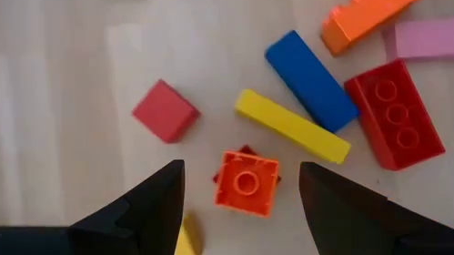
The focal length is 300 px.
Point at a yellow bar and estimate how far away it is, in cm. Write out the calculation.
Position in the image: (291, 126)
Opposite edges: (239, 97), (346, 156)
Apparent size = sqrt((346 - 239)^2 + (156 - 97)^2) = 122 px
Physical size ≈ 7.5 cm
Depth = focal length * physical size / apparent size = 300 * 7.5 / 122 = 18.4 cm
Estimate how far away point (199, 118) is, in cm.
21.5
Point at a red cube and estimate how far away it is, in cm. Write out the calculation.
Position in the image: (165, 109)
Opposite edges: (150, 131), (180, 96)
Apparent size = sqrt((180 - 150)^2 + (131 - 96)^2) = 46 px
Physical size ≈ 2.9 cm
Depth = focal length * physical size / apparent size = 300 * 2.9 / 46 = 18.9 cm
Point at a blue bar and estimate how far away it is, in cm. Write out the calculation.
Position in the image: (309, 79)
Opposite edges: (278, 40), (345, 125)
Apparent size = sqrt((345 - 278)^2 + (125 - 40)^2) = 108 px
Physical size ≈ 7.2 cm
Depth = focal length * physical size / apparent size = 300 * 7.2 / 108 = 20.0 cm
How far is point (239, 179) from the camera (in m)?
0.168
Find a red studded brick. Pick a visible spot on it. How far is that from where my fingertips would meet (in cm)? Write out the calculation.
Where the fingertips would meet: pixel (235, 175), depth ≈ 11.0 cm
Red studded brick: pixel (395, 114), depth ≈ 18.6 cm
Forward = object depth - fingertip depth = 18.6 - 11.0 = 7.6 cm
Right of the fingertips ≈ 10.9 cm
Down from the fingertips ≈ -2.5 cm
Distance = sqrt(forward^2 + right^2 + down^2) = sqrt(7.6^2 + 10.9^2 + (-2.5)^2) = 13.5 cm
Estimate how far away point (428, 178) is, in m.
0.199
